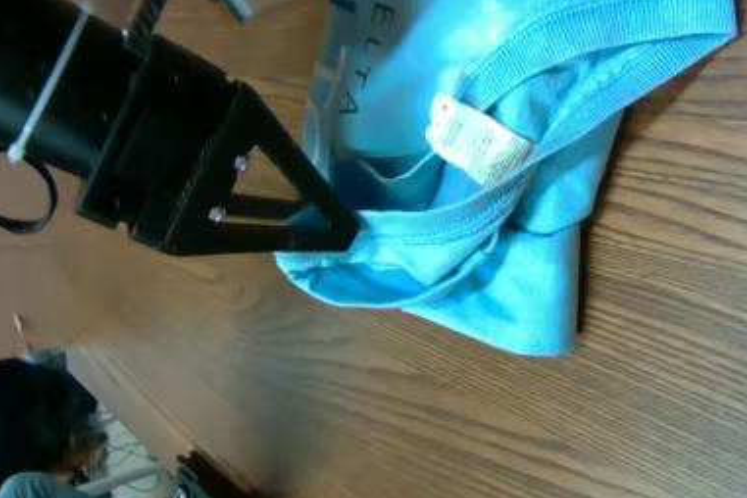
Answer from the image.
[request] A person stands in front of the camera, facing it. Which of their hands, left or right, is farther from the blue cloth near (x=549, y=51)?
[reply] right
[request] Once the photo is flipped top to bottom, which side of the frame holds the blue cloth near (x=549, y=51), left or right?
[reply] right
